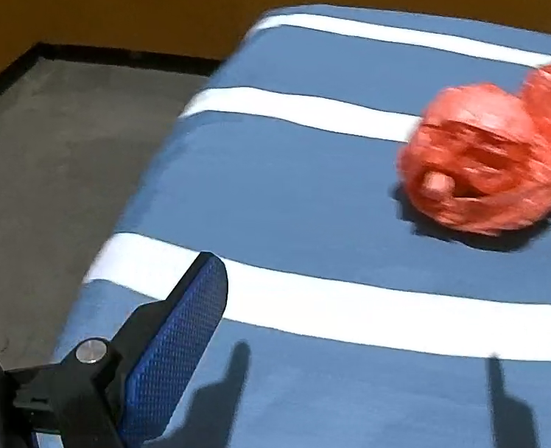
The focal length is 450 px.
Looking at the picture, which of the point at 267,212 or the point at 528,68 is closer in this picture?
the point at 267,212

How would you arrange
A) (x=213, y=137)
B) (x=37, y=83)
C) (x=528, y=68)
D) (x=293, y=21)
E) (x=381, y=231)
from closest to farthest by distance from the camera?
(x=381, y=231) → (x=213, y=137) → (x=528, y=68) → (x=293, y=21) → (x=37, y=83)

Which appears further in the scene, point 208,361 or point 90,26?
point 90,26

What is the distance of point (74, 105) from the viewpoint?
122.1 centimetres

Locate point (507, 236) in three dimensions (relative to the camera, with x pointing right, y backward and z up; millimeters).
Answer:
(111, -201, -9)

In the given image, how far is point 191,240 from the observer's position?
0.697 feet

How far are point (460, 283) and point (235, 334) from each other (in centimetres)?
9.8

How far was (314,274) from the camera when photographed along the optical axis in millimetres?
197

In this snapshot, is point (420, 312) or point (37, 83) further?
point (37, 83)

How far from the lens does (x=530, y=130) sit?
0.540 feet

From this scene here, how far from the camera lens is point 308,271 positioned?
0.20 m

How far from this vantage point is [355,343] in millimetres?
174

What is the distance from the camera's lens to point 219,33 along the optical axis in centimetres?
111.7

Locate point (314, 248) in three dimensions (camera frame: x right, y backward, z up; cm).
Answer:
(1.7, -20.7, -1.1)

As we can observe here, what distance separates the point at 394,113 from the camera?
272 millimetres

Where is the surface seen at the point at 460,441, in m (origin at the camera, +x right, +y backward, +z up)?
(0.059, -0.142, -0.082)

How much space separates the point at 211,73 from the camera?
1.27m

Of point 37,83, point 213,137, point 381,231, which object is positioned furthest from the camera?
point 37,83

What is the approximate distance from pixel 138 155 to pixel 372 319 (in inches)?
38.86

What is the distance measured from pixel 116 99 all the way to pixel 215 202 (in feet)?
3.72

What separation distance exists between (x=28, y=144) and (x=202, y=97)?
104.5 centimetres

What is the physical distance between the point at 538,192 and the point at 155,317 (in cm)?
15.9

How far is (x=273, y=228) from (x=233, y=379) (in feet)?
0.25
